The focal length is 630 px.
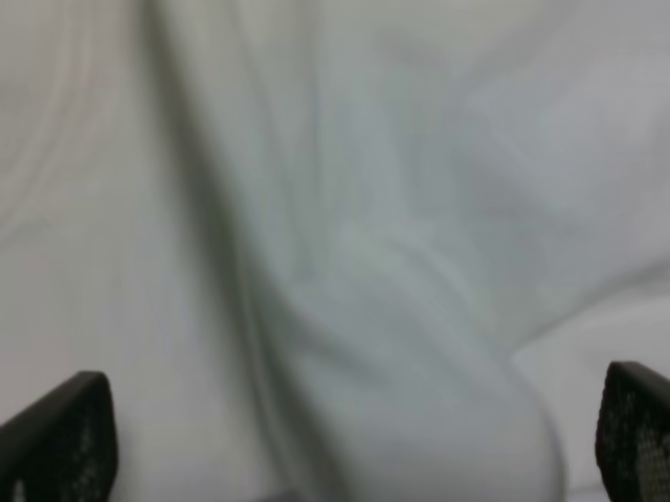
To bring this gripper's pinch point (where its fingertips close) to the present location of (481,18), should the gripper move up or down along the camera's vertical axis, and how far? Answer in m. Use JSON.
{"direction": "up", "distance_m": 0.099}

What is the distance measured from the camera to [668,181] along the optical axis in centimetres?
20.1

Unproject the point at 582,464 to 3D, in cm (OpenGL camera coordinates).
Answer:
(7.9, -6.6, -20.0)

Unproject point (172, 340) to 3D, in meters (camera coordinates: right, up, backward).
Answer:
(-0.042, -0.022, -0.165)

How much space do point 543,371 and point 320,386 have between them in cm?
7.0

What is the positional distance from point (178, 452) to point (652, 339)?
0.149m

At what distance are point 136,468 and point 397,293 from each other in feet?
0.271

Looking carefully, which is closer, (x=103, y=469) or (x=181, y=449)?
(x=103, y=469)

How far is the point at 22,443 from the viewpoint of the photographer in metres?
0.092

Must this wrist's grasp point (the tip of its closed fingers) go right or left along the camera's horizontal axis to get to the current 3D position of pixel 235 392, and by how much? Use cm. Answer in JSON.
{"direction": "left", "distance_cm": 3.0}

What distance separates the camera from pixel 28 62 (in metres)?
0.154

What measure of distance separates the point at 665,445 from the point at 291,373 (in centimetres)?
9.3

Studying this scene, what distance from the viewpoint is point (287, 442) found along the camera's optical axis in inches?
6.60

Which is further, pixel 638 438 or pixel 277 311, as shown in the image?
pixel 277 311

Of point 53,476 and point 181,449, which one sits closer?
point 53,476

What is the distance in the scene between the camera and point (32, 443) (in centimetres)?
9.3

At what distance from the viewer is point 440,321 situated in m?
0.178

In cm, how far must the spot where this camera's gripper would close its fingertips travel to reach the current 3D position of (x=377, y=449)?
6.0

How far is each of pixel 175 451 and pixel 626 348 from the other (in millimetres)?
140

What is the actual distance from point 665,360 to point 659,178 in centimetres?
5.9

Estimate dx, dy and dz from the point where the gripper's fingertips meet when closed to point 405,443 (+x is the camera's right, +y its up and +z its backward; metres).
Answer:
(0.016, -0.022, -0.057)

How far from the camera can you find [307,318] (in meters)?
0.169

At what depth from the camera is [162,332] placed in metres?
0.165

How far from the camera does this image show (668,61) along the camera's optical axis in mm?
202

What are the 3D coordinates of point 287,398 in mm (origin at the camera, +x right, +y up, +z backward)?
(-12, -38, -166)
